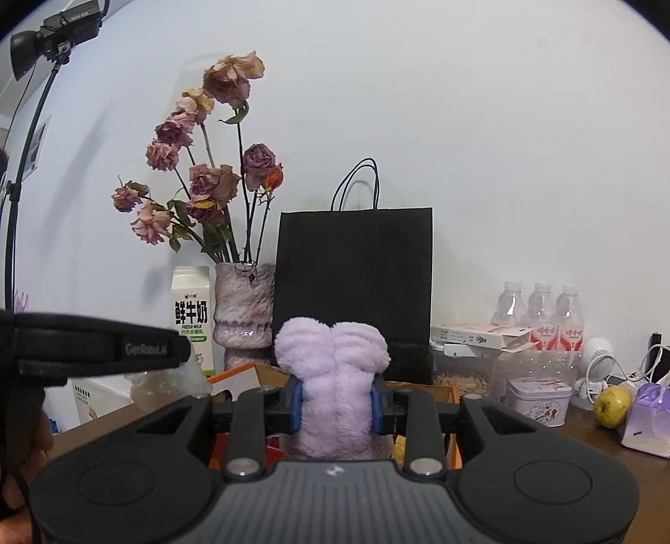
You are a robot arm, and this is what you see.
the spot at pixel (x=298, y=44) depth value (cm): 58.1
the spot at pixel (x=70, y=252) distance from lens (cm): 83.6
estimated 3D distance, the spot at pixel (x=297, y=403) to the spot at pixel (x=70, y=252) (cm): 124.4
distant one of the spot at pixel (x=513, y=368), the spot at pixel (x=170, y=357): spot at pixel (x=513, y=368)
dist the spot at pixel (x=142, y=231) to the spot at pixel (x=298, y=44) (cm): 59.9
distance camera to the spot at pixel (x=142, y=231) (cm): 42.7
